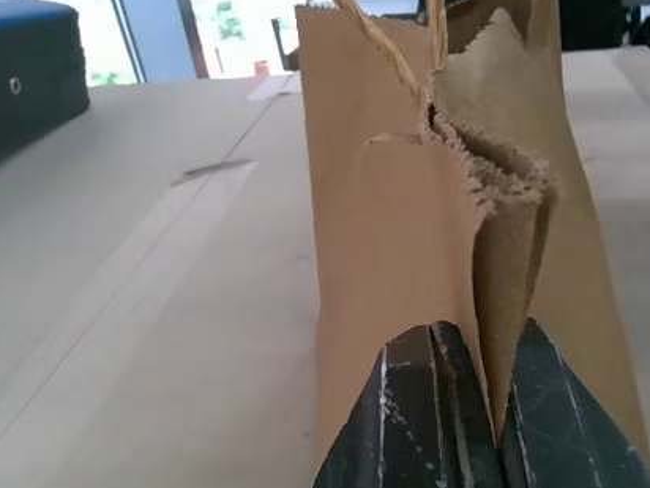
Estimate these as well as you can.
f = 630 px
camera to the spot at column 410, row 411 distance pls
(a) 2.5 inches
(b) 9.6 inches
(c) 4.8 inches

a

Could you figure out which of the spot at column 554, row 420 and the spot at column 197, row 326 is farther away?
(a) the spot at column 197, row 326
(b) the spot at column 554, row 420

a

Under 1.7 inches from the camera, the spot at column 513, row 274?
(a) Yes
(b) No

b

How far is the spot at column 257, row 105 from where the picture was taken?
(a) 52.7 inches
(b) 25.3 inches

b

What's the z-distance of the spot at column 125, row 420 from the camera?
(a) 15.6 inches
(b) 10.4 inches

b

